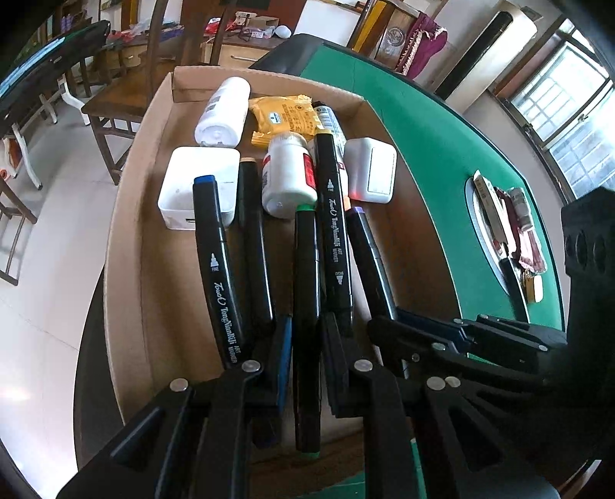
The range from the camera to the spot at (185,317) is 11.4 cm.
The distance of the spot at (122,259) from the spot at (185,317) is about 4.7 cm.
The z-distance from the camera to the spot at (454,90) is 120.8 cm.
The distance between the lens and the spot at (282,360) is 8.2 cm.
